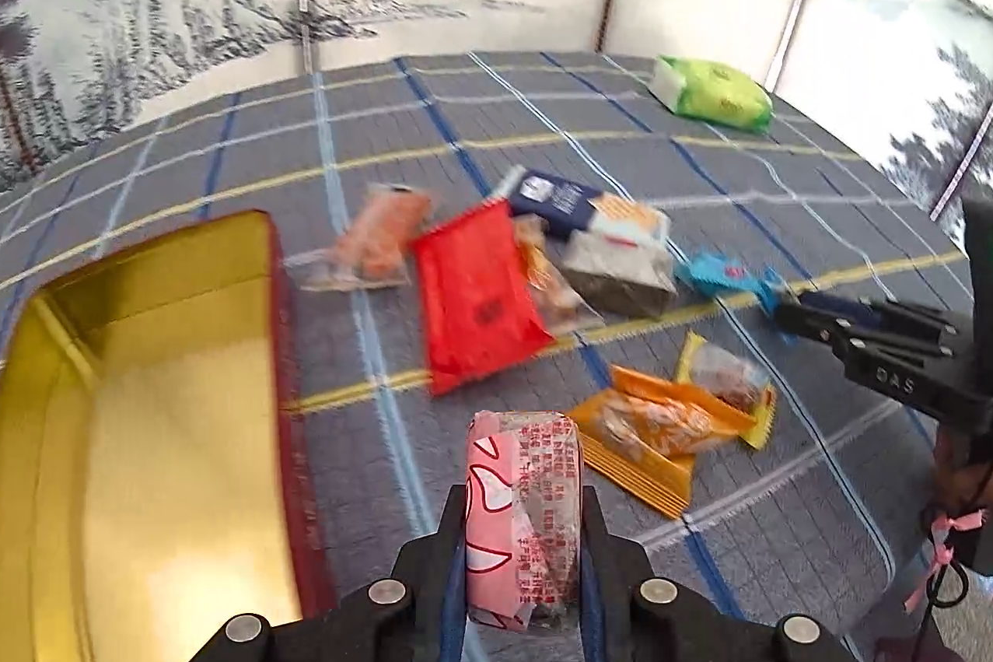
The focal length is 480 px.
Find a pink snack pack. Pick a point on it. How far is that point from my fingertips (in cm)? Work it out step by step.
Where the fingertips would meet: at (523, 503), depth ≈ 13.1 cm
Pink snack pack: at (525, 462), depth ≈ 10.4 cm
Forward = object depth − fingertip depth = 10.4 − 13.1 = -2.7 cm
Right of the fingertips ≈ 0.0 cm
Down from the fingertips ≈ -1.6 cm
Total distance = √(forward² + right² + down²) = √((-2.7)² + 0.0² + (-1.6)²) = 3.1 cm
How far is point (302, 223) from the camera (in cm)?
28.8
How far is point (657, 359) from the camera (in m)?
0.251
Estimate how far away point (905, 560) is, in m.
0.189
